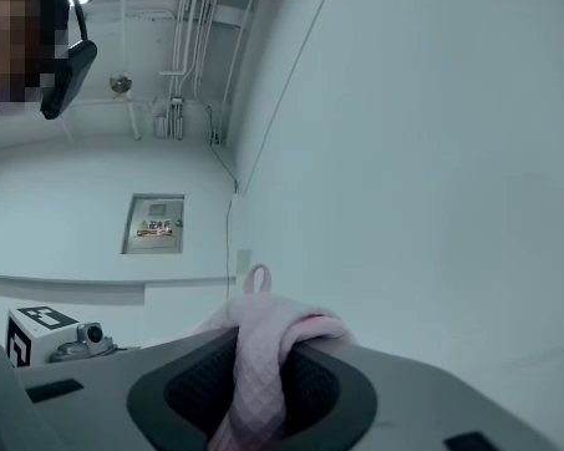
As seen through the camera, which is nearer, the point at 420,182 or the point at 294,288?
the point at 420,182

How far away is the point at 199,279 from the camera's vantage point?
3.831 ft

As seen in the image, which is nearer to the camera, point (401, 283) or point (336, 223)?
point (401, 283)

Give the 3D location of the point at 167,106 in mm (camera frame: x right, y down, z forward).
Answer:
(-976, -1063, 1322)

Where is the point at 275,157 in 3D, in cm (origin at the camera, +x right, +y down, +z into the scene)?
(-2.7, -33.0, 88.9)

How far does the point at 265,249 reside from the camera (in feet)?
3.22

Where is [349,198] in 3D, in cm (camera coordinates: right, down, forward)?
(17.9, -7.1, 49.0)

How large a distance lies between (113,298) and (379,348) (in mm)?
1506

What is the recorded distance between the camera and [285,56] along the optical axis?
0.74 meters

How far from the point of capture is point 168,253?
3.837ft

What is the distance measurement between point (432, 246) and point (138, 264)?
56.96 inches

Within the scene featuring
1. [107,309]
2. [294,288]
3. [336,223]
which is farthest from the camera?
[107,309]

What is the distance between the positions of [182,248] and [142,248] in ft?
0.96

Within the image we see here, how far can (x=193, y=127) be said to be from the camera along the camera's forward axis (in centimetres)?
157.6

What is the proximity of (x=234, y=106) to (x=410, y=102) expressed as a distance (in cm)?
152.3

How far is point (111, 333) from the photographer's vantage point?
84.6cm

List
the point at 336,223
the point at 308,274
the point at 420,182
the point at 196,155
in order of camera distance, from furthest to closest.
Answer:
the point at 196,155
the point at 308,274
the point at 336,223
the point at 420,182

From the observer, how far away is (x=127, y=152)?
52.31 inches

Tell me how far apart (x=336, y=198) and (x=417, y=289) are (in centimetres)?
31.1

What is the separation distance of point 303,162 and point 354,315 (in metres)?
0.53

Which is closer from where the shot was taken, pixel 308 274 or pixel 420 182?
pixel 420 182

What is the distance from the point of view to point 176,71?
111.2 centimetres

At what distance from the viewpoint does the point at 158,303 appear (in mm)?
1023
